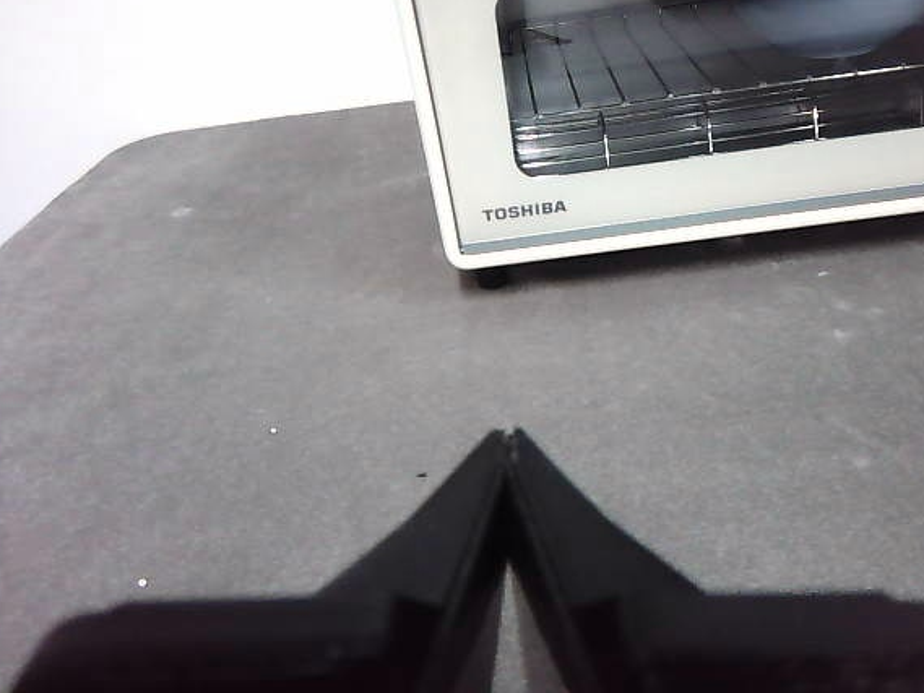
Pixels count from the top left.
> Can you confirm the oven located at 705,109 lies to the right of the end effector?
Yes.
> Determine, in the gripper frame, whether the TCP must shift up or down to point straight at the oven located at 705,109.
Up.
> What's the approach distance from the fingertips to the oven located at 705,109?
24.6 cm.
